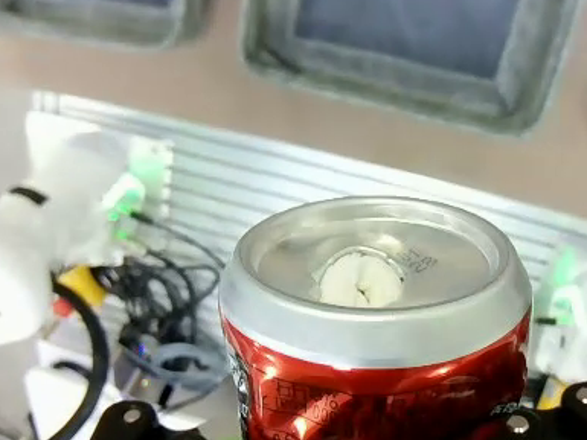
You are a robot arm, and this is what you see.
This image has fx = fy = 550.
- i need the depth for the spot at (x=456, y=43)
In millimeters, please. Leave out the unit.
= 516
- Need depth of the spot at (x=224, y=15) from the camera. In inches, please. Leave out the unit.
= 21.8
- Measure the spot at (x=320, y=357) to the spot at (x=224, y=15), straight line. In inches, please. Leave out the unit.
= 20.4
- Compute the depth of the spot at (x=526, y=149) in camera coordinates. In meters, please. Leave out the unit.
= 0.556
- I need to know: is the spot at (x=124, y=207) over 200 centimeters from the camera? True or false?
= false
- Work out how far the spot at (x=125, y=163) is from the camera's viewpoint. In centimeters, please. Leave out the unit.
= 80.8
